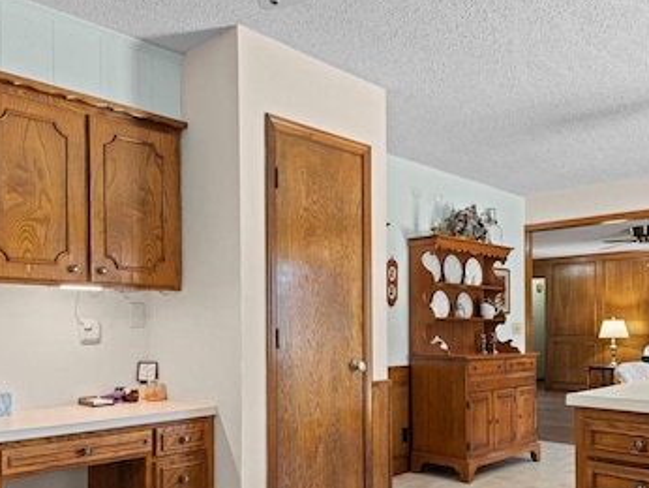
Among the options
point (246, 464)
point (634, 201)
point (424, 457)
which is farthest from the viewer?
point (634, 201)

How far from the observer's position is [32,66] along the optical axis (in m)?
2.86

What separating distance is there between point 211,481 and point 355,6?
7.42ft

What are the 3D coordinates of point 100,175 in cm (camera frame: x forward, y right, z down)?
(296, -103, -30)

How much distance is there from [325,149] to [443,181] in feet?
9.01

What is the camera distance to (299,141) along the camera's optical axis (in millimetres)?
3299

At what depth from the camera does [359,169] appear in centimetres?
362

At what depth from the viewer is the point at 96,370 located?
3143 mm

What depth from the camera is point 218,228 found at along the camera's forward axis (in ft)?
10.0

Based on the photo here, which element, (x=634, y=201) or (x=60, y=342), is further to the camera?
(x=634, y=201)

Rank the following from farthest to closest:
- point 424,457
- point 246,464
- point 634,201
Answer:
point 634,201 → point 424,457 → point 246,464

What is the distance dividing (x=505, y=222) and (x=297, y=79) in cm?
404

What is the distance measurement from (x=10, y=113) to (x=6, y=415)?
1.28m

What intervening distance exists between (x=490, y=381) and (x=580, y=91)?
7.46 ft

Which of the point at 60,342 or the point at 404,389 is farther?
the point at 404,389

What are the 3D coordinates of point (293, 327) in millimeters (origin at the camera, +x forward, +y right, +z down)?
(3130, -155, 425)

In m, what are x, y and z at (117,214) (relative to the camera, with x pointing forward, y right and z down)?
(2.99, -0.97, -0.13)

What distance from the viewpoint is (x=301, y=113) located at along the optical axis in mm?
3352

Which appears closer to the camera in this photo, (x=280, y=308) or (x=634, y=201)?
(x=280, y=308)

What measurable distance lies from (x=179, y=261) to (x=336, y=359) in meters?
0.97

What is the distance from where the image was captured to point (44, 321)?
9.85ft

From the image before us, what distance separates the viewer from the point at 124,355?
3266mm

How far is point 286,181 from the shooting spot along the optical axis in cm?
320
